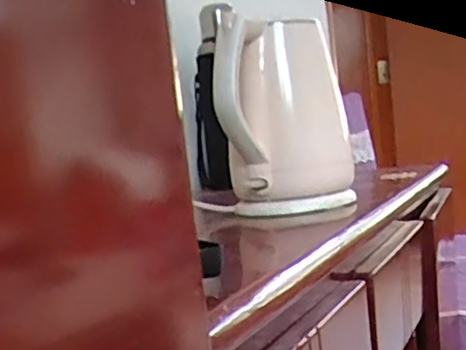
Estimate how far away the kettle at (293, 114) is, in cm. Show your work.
Endpoints: (237, 12), (271, 216)
Actual size ≈ 24.3 cm
Apparent size = √((271 - 237)² + (216 - 12)²) = 207 px
Focal length ≈ 640 px
Distance = focal length × actual size / apparent size = 640 × 24.3 / 207 = 75.1 cm
